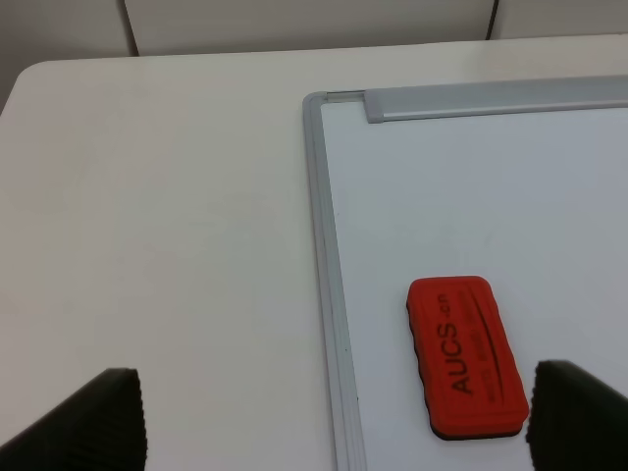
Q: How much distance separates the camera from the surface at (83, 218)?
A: 0.478 metres
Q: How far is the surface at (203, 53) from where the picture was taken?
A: 0.631 metres
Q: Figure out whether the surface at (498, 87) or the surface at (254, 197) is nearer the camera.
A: The surface at (254, 197)
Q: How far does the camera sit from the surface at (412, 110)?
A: 0.549 metres
